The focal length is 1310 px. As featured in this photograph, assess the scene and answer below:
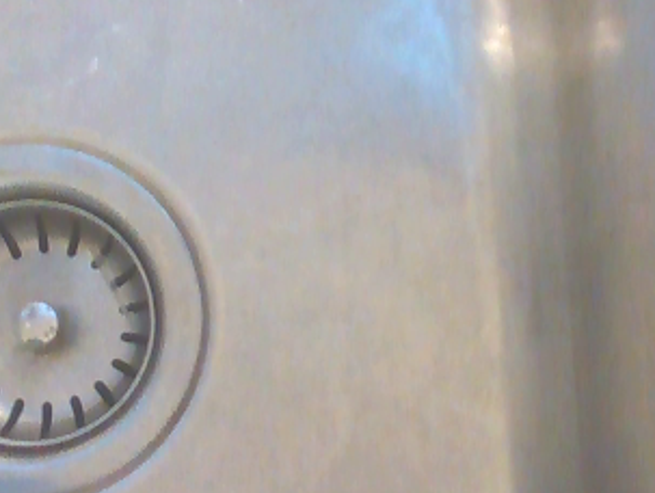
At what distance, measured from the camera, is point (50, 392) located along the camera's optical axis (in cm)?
33.9

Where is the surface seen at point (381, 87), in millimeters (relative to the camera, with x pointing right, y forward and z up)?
(15, 351, 43)

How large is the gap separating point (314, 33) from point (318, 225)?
5.2 cm

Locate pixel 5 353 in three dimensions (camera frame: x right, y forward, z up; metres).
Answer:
(-0.083, 0.341, -0.028)

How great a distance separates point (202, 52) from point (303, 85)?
28 millimetres

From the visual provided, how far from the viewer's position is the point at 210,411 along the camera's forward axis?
34.0 centimetres

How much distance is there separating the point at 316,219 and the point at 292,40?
0.049 metres

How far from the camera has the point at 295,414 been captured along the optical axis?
1.115ft

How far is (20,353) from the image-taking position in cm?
34.1

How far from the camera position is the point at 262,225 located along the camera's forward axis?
346 mm

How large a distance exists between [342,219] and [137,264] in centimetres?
5.5

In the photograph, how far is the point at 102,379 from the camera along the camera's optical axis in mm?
340

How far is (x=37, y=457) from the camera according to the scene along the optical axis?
1.112 ft

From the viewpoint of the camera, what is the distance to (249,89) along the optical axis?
1.150 feet

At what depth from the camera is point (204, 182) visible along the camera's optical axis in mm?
347

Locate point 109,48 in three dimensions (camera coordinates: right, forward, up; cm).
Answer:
(-5.8, 35.1, 5.3)

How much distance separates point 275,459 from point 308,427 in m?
0.012
